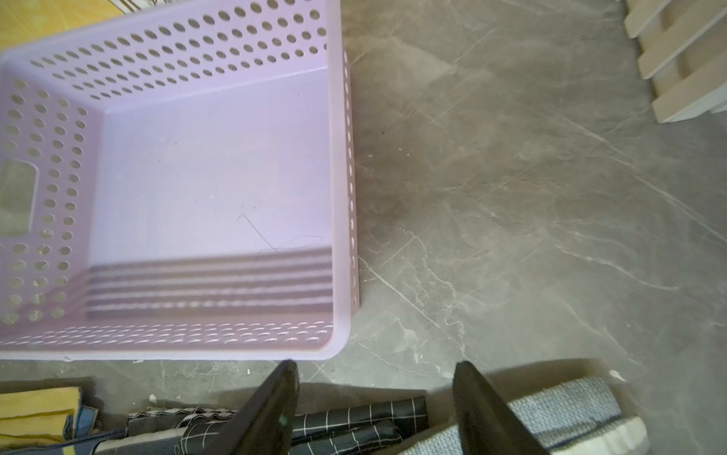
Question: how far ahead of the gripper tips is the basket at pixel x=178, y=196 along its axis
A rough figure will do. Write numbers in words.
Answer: Two hundred one millimetres.

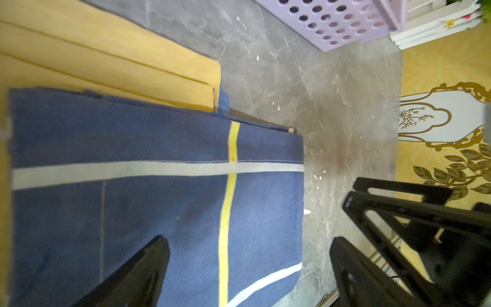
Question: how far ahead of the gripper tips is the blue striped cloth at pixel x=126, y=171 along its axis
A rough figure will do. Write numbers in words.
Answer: Nineteen millimetres.

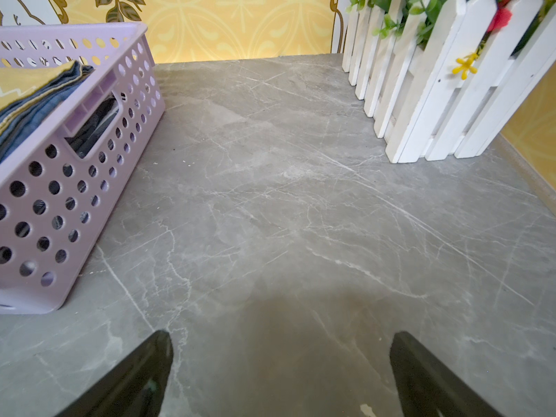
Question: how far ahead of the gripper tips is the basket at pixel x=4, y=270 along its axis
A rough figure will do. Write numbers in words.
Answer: Twenty-nine millimetres.

